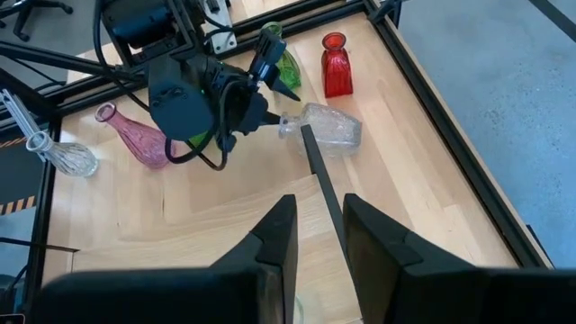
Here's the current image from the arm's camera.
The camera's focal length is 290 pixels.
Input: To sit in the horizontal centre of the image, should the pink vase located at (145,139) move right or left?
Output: right
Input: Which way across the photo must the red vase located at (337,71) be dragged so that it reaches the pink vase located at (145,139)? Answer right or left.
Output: left
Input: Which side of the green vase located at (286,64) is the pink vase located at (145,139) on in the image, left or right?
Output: left
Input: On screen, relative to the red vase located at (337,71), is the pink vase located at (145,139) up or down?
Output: down
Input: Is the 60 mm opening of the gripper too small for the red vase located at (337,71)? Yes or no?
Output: no
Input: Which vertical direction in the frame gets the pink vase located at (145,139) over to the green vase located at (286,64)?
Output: up
